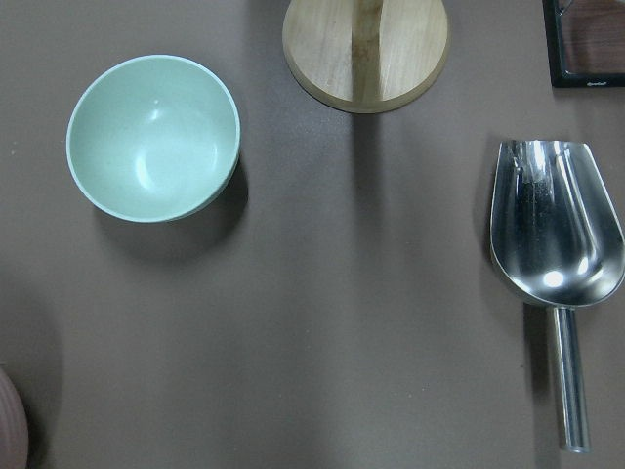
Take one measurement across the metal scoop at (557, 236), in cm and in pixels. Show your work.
Real size ≈ 20.0 cm
Edges: (557, 142), (557, 395)
Size in the image = 395 − 142 = 253 px
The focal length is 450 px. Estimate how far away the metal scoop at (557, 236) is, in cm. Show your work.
Depth = focal length × real size ÷ size in the image = 450 × 20.0 ÷ 253 = 35.6 cm
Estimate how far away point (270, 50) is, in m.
0.41
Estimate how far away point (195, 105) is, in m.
0.38
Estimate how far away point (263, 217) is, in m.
0.39
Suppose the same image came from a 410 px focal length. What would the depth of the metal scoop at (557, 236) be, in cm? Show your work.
Depth = focal length × real size ÷ size in the image = 410 × 20.0 ÷ 253 = 32.4 cm
